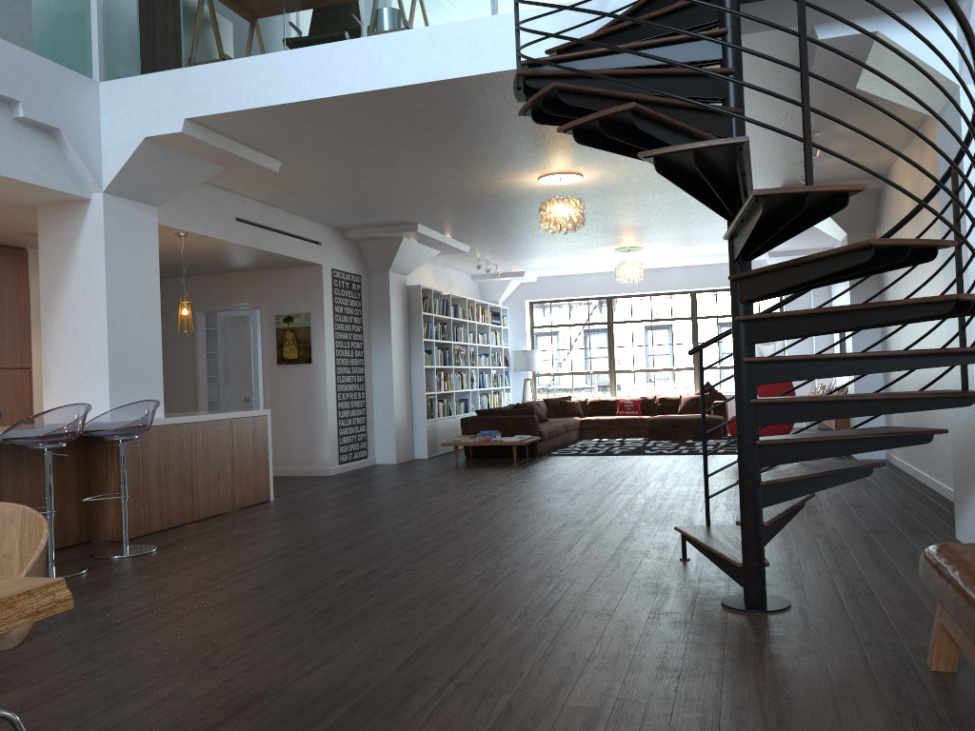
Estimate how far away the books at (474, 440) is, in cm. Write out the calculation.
Edges: (459, 439), (491, 439)
Actual size: about 40.4 cm
Size in pixels = 491 - 459 = 32 px
Focal length: about 840 px
Distance from the camera = focal length * actual size / size in pixels = 840 * 40.4 / 32 = 1060.5 cm
